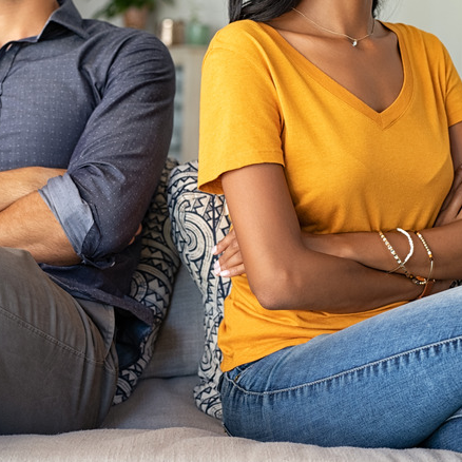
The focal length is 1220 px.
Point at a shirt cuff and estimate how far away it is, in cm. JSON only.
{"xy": [69, 211], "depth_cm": 183.3}
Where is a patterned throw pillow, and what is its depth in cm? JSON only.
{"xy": [199, 261], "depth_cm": 189.7}
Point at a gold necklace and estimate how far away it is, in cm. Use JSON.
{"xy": [338, 33], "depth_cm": 177.8}
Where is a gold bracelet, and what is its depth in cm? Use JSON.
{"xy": [427, 253], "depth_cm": 166.4}
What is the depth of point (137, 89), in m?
1.963
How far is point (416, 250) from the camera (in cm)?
165.9
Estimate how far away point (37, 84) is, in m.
2.013
